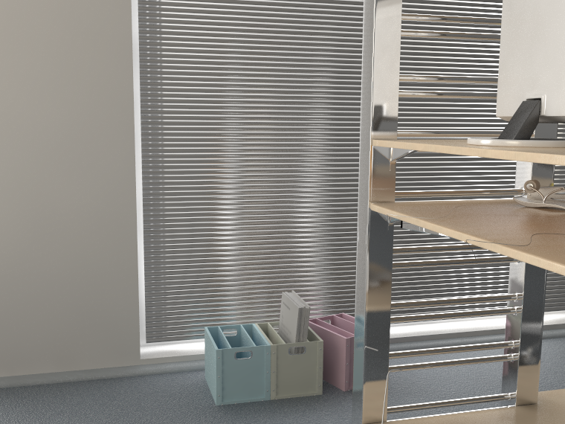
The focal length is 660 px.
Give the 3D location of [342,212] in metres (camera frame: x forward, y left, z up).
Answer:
(2.64, -0.24, 0.00)

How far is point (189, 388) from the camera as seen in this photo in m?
2.30

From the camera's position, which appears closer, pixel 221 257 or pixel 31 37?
pixel 31 37

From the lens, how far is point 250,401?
2197 mm

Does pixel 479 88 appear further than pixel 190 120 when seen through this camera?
Yes

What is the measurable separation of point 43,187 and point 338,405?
1.25 meters

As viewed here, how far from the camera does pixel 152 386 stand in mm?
2315

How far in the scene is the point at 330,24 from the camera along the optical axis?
252 cm

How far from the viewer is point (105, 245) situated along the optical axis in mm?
2344

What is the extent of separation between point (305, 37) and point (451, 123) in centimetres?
71

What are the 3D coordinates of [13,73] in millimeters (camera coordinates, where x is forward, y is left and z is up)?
(2189, 893, 459)

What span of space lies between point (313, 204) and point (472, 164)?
0.71 meters

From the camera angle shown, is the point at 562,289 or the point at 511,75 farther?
the point at 562,289

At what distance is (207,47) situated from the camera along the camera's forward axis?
241cm

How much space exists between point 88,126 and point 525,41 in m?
1.48

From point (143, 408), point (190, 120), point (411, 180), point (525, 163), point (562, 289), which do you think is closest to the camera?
point (525, 163)

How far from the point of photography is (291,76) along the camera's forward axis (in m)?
2.51

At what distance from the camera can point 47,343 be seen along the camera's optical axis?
234 cm

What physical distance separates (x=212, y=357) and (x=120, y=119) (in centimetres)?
88

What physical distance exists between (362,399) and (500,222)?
66cm

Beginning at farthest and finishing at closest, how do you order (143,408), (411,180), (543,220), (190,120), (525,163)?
(411,180) → (190,120) → (143,408) → (525,163) → (543,220)

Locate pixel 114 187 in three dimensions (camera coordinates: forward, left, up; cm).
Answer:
(233, 59, 9)

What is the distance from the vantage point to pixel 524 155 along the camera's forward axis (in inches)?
40.8
